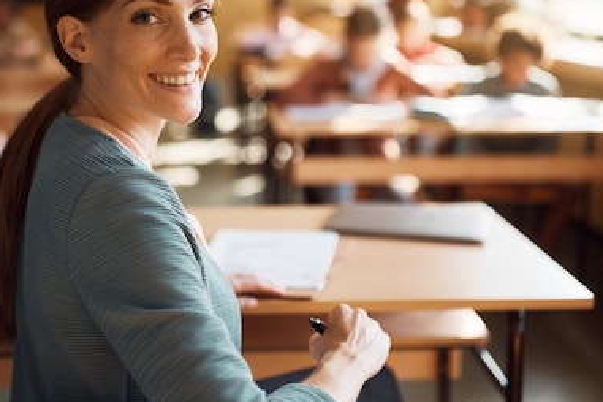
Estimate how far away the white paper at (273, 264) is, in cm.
185.4
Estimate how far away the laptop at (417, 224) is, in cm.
208.2
